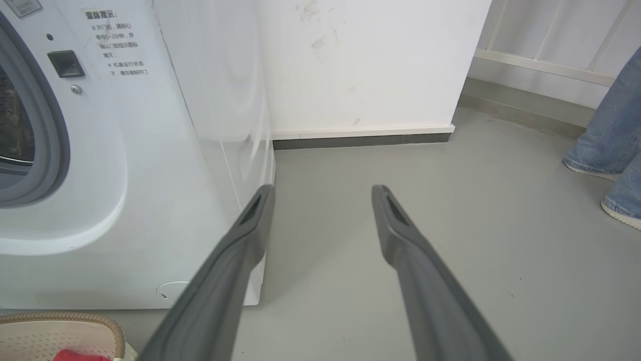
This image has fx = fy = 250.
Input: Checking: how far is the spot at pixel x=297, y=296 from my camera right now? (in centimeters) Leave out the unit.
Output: 52.1
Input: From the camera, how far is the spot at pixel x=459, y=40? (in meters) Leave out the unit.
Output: 0.715
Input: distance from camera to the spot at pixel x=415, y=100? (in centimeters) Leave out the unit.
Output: 83.4
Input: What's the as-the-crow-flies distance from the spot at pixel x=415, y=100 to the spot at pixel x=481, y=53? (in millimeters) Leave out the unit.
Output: 759
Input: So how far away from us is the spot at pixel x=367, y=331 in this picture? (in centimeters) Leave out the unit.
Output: 46.5
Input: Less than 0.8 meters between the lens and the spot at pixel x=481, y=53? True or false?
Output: false
